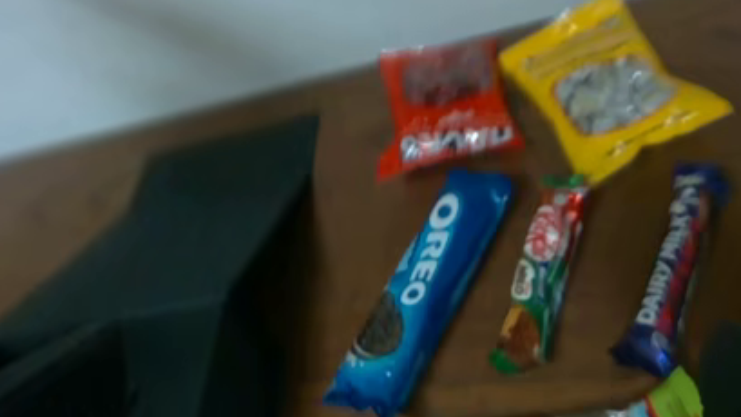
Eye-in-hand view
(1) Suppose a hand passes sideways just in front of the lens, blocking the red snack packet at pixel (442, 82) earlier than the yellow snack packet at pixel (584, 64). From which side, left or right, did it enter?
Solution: Left
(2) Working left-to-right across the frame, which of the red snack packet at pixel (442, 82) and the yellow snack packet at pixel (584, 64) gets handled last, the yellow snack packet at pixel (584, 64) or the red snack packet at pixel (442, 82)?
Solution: The yellow snack packet
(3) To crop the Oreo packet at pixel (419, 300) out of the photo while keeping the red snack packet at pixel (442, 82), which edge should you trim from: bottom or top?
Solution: Bottom
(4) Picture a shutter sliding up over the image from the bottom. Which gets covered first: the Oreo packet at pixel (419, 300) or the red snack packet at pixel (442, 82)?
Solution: The Oreo packet
